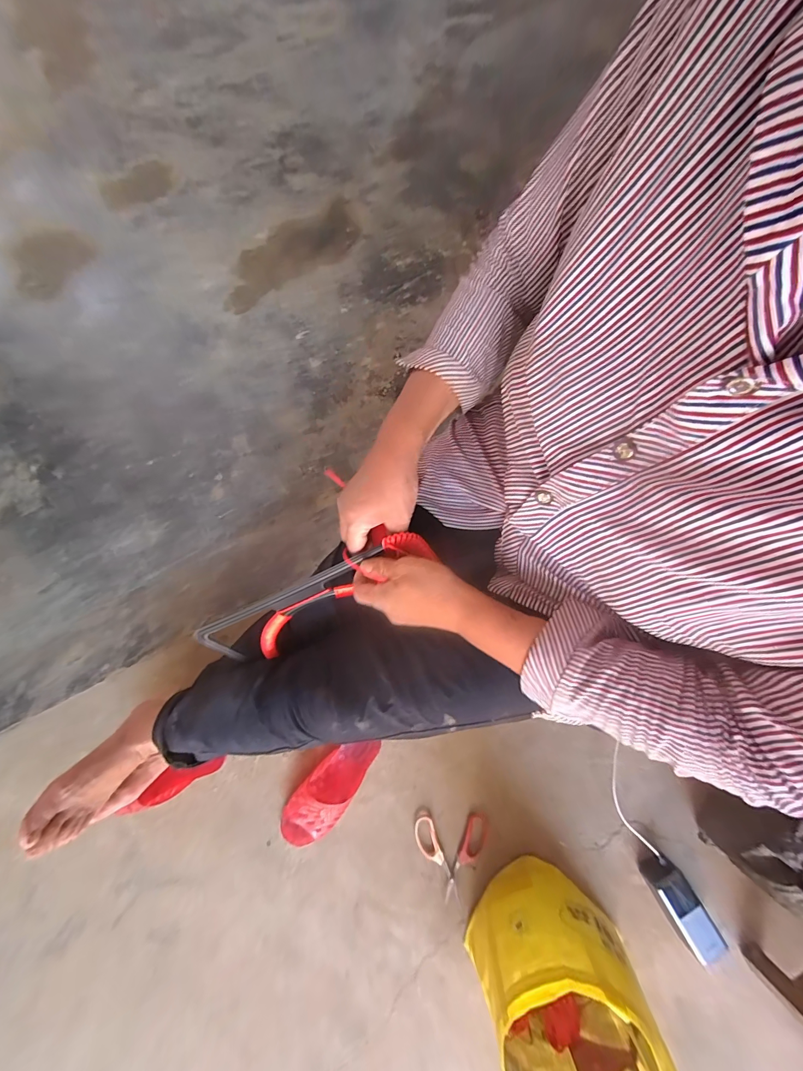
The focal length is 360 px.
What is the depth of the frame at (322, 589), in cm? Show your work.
Edges: (220, 652), (423, 538)
Physical size across the line of sight ≈ 28.8 cm
Size in the image = √((423 − 220)² + (652 − 538)²) = 233 px
Distance from the camera = focal length × physical size ÷ size in the image = 360 × 28.8 ÷ 233 = 44.5 cm
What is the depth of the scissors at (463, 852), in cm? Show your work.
Edges: (422, 807), (447, 900)
Physical size across the line of sight ≈ 17.5 cm
Size in the image = √((447 − 422)² + (900 − 807)²) = 96 px
Distance from the camera = focal length × physical size ÷ size in the image = 360 × 17.5 ÷ 96 = 65.6 cm
